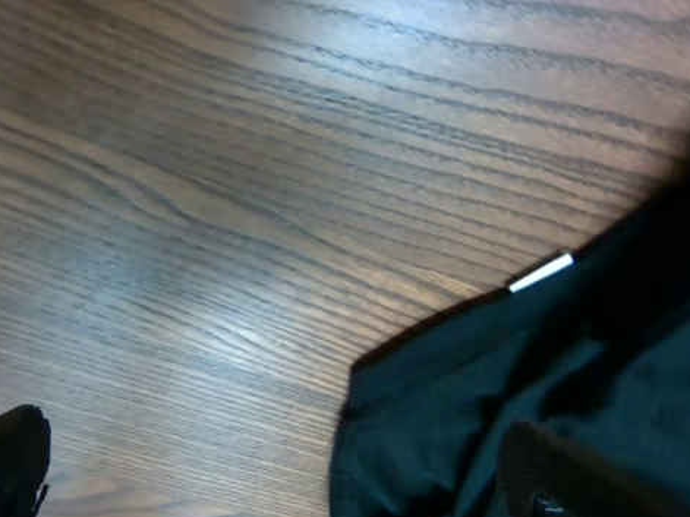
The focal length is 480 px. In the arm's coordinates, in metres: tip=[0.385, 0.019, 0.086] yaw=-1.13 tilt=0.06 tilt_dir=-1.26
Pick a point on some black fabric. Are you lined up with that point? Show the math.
Black fabric: at (599, 353)
Going straight down, the gripper lands at: (260, 241)
Offset right in the picture: about 0.138 m
Offset up in the picture: about -0.044 m
Picture right, in the arm's axes = (cos(yaw), sin(yaw)) = (cos(-1.13), sin(-1.13)) = (0.427, -0.904)
Picture up, in the arm's axes = (-sin(yaw), cos(yaw)) = (0.904, 0.427)
Move = offset right * picture right + offset up * picture up = 0.138 * (0.427, -0.904) + (-0.044) * (0.904, 0.427) = (0.019, -0.144) m
Goal = tip + move = (0.385, 0.019) + (0.019, -0.144) = (0.404, -0.125) m
Length of the move = sqrt(0.019^2 + (-0.144)^2) = 0.145 m
Lined up (within 0.02 m)? 0.145 >= 0.02, so no
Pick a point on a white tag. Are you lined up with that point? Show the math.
White tag: at (557, 264)
Going straight down, the gripper lands at: (260, 241)
Offset right in the picture: about 0.120 m
Offset up in the picture: about -0.011 m
Picture right, in the arm's axes = (cos(yaw), sin(yaw)) = (cos(-1.13), sin(-1.13)) = (0.427, -0.904)
Picture up, in the arm's axes = (-sin(yaw), cos(yaw)) = (0.904, 0.427)
Move = offset right * picture right + offset up * picture up = 0.120 * (0.427, -0.904) + (-0.011) * (0.904, 0.427) = (0.041, -0.113) m
Goal = tip + move = (0.385, 0.019) + (0.041, -0.113) = (0.426, -0.094) m
Length of the move = sqrt(0.041^2 + (-0.113)^2) = 0.120 m
Lined up (within 0.02 m)? 0.120 >= 0.02, so no
